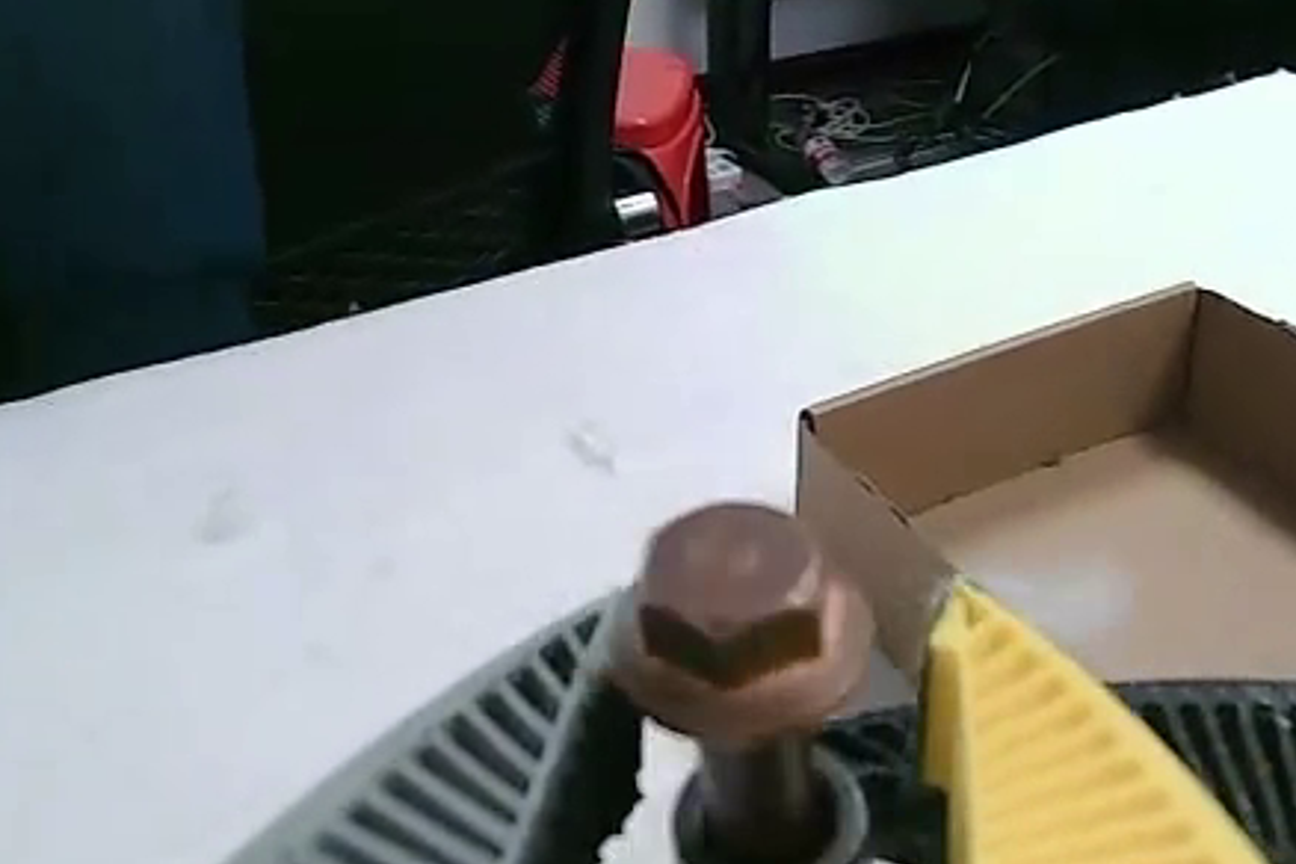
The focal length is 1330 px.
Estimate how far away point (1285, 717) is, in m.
0.129
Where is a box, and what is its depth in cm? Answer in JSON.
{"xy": [1164, 477], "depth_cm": 40.3}
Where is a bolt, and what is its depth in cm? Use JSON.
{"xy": [744, 640], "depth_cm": 9.9}
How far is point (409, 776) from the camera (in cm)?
9.1
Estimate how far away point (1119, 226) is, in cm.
54.9
